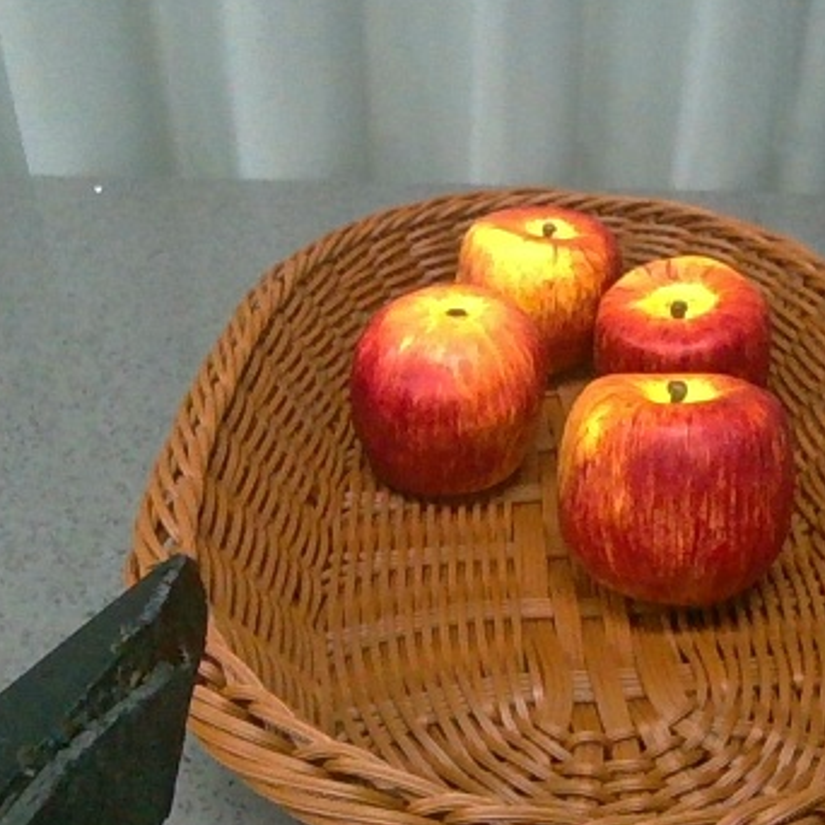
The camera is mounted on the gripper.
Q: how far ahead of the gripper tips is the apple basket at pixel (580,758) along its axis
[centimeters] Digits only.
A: 8.7
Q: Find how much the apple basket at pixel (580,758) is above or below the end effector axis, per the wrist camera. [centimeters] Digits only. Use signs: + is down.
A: 14.1
